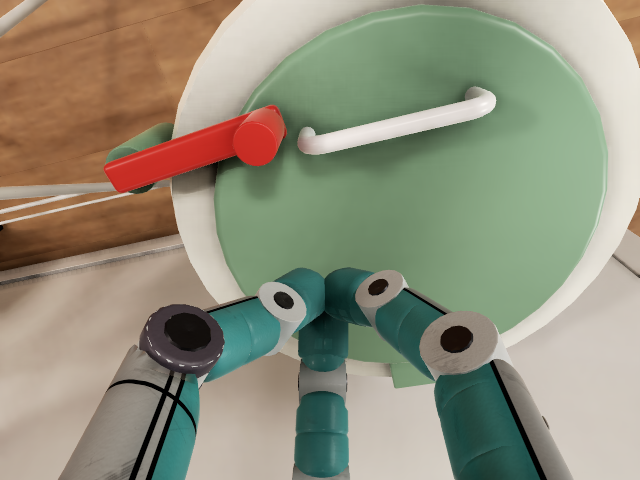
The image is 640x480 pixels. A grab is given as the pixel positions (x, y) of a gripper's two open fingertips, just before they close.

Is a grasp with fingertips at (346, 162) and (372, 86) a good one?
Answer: Yes

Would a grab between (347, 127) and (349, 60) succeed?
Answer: No

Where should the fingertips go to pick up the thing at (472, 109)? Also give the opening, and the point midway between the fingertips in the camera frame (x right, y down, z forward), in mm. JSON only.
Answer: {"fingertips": [[385, 89], [394, 146]], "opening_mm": 33, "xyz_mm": [41, -70, 219]}

